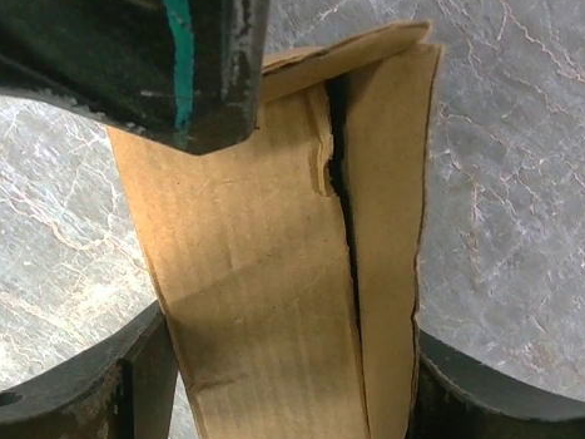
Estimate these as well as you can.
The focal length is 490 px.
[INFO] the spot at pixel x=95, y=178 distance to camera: 206 millimetres.
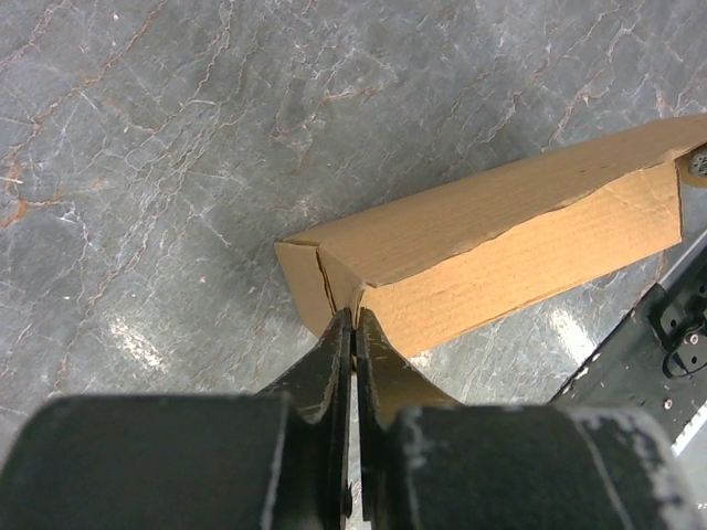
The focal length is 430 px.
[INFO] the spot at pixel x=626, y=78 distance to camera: 316 millimetres.
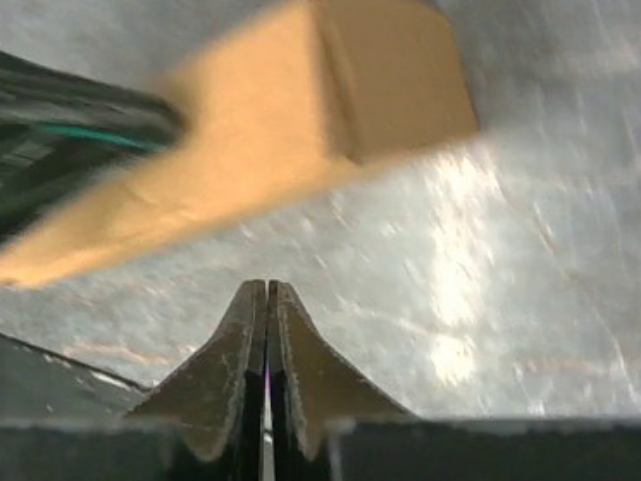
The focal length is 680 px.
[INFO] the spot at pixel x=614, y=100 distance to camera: 230 millimetres.
